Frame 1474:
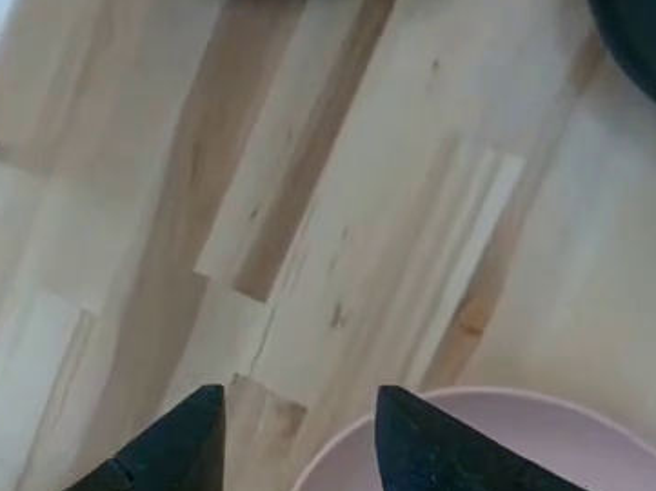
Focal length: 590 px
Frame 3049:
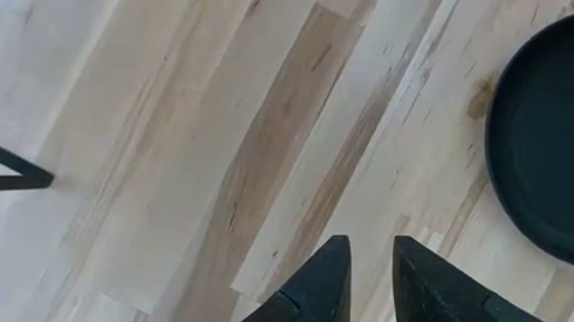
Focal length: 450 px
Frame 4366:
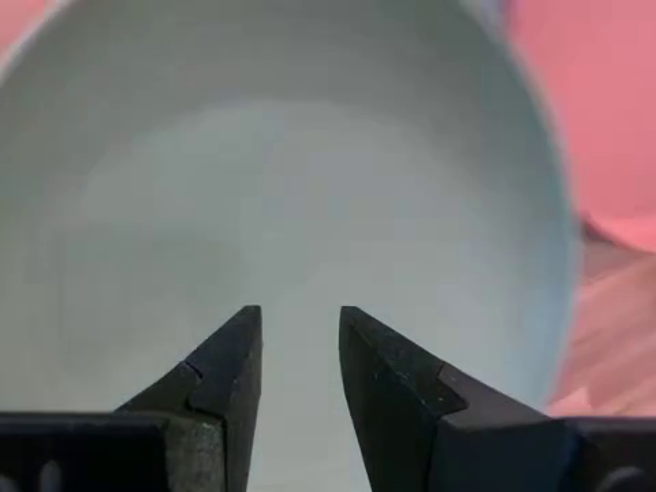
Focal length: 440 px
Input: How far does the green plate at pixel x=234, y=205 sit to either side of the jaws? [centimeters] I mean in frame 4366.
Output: 2.1 cm to the left.
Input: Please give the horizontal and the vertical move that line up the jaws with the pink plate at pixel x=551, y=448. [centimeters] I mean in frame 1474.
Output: 12.2 cm to the right, 9.2 cm down.
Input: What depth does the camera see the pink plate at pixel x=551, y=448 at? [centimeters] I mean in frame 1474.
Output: 26.2 cm.
